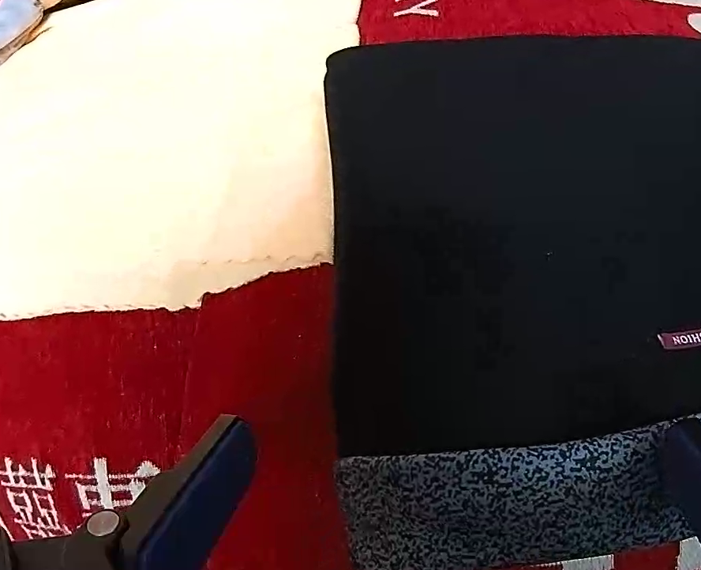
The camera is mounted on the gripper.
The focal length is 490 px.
The distance between the lens and the surface at (699, 423) is 8.6 centimetres.
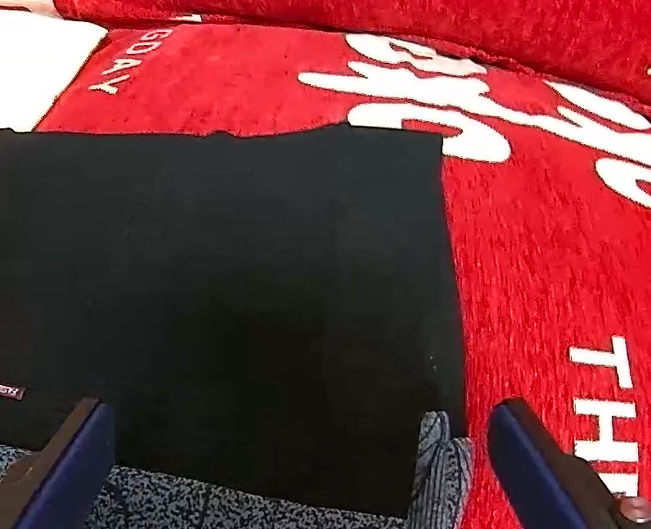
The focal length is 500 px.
The distance between the lens and the surface at (299, 196) is 19.9 centimetres.
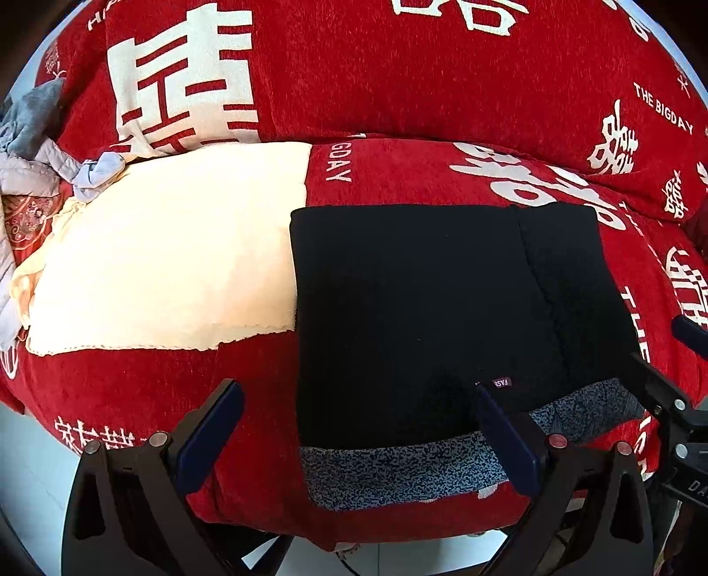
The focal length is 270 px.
The distance between the lens and the surface at (462, 501) is 16.1 centimetres.
